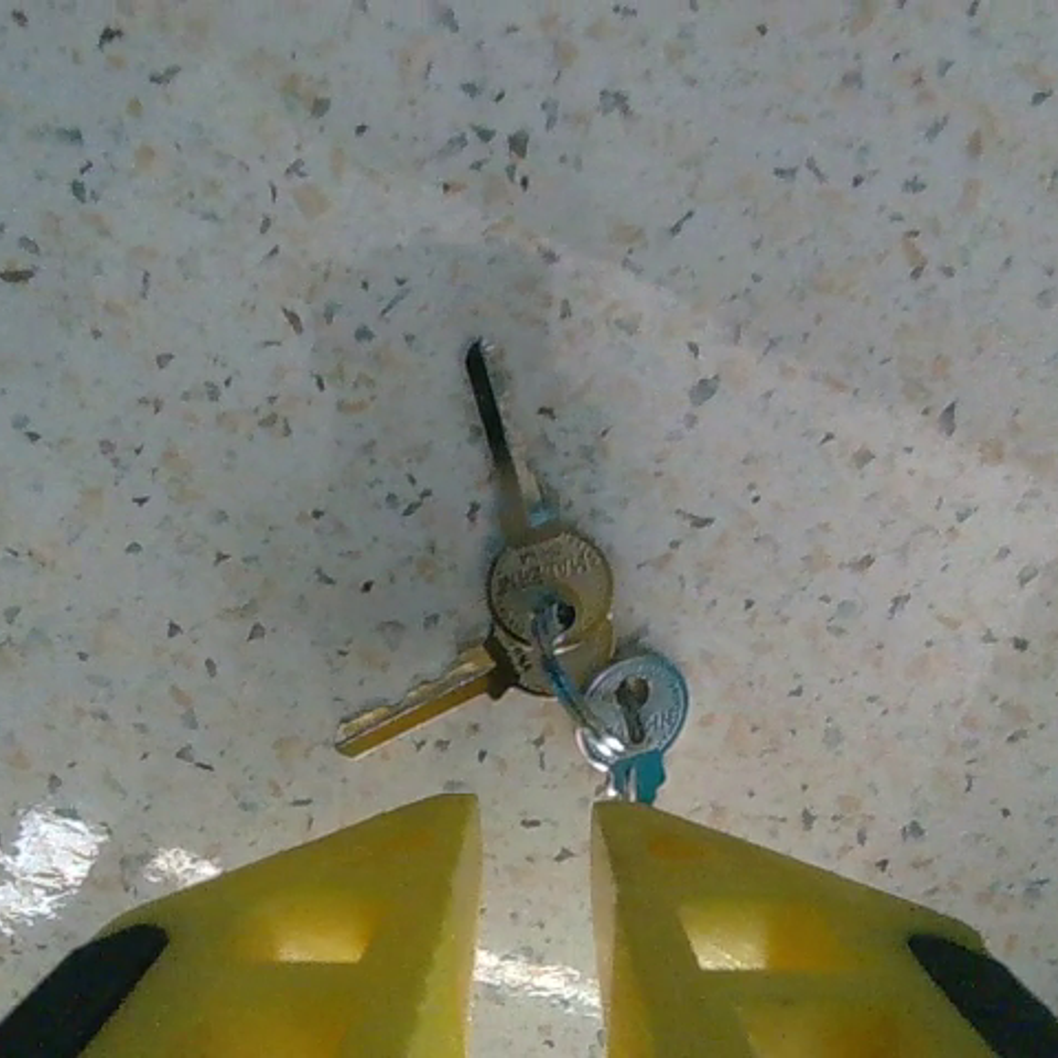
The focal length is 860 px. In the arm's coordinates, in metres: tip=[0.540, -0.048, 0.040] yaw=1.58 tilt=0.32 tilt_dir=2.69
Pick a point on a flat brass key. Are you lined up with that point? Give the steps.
Flat brass key: at (413, 706)
Going straight down, the gripper lands at: (509, 748)
Error right in the image: about -0.013 m
Error up in the image: about 0.007 m
Image right, in the arm's axes = (cos(yaw), sin(yaw)) = (cos(1.58), sin(1.58)) = (-0.009, 1.000)
Image up, in the arm's axes = (-sin(yaw), cos(yaw)) = (-1.000, -0.009)
Move = error right * image right + error up * image up = -0.013 * (-0.009, 1.000) + 0.007 * (-1.000, -0.009) = (-0.007, -0.013) m
Target = tip + move = (0.540, -0.048) + (-0.007, -0.013) = (0.533, -0.061) m
Distance to move = sqrt((-0.007)^2 + (-0.013)^2) = 0.015 m
Lined up (within 0.02 m)? 0.015 < 0.02, so yes
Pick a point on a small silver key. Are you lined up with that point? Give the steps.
Small silver key: at (633, 704)
Going straight down, the gripper lands at: (509, 748)
Error right in the image: about 0.015 m
Error up in the image: about 0.007 m
Image right, in the arm's axes = (cos(yaw), sin(yaw)) = (cos(1.58), sin(1.58)) = (-0.009, 1.000)
Image up, in the arm's axes = (-sin(yaw), cos(yaw)) = (-1.000, -0.009)
Move = error right * image right + error up * image up = 0.015 * (-0.009, 1.000) + 0.007 * (-1.000, -0.009) = (-0.007, 0.015) m
Target = tip + move = (0.540, -0.048) + (-0.007, 0.015) = (0.533, -0.033) m
Distance to move = sqrt((-0.007)^2 + 0.015^2) = 0.017 m
Lined up (within 0.02 m)? 0.017 < 0.02, so yes
